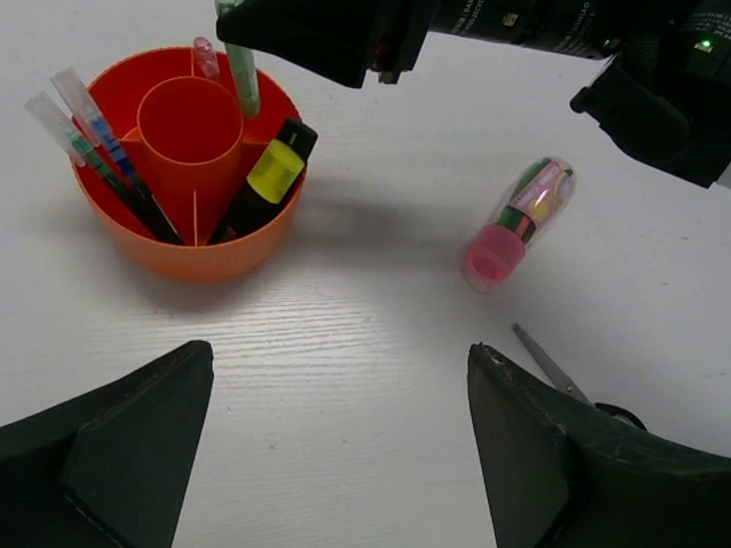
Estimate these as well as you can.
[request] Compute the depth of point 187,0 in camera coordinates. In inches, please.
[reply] 19.2
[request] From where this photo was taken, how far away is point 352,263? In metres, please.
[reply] 0.441
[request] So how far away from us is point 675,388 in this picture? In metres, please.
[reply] 0.478
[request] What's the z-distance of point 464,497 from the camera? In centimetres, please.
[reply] 40.0
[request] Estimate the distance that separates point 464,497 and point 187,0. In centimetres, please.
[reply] 49.6
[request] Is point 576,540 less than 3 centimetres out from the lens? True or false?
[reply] false
